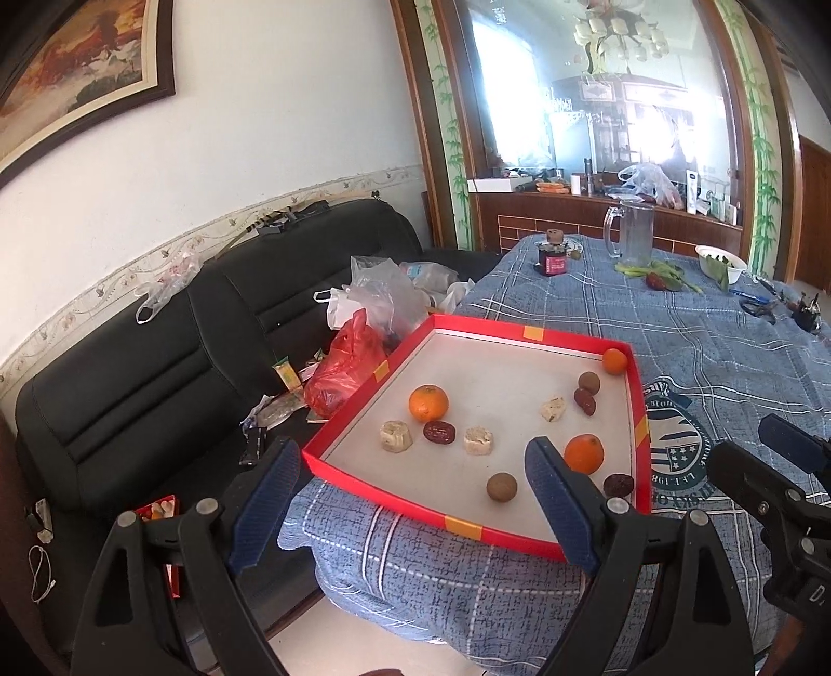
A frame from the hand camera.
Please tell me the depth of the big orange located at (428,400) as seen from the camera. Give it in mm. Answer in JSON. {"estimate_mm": 268}
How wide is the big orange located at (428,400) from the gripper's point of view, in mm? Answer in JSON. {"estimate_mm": 34}
